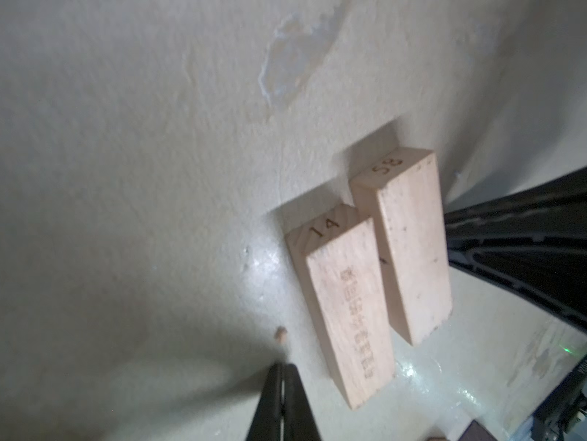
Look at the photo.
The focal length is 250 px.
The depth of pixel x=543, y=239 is 0.08 meters.
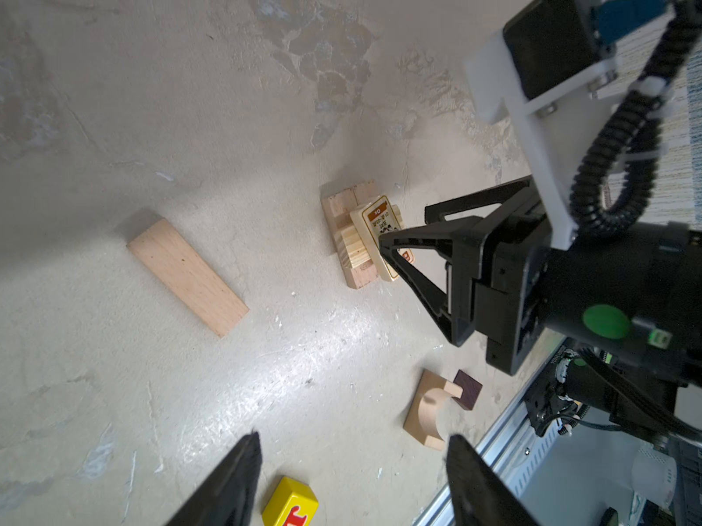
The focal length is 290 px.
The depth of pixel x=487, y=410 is 0.37 meters.
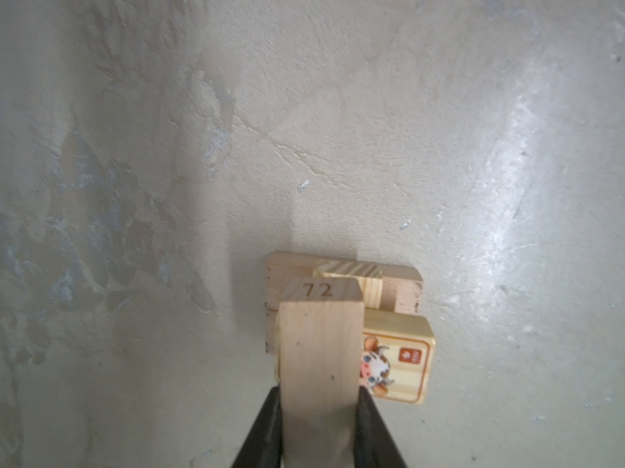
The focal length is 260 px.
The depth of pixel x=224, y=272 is 0.15 meters.
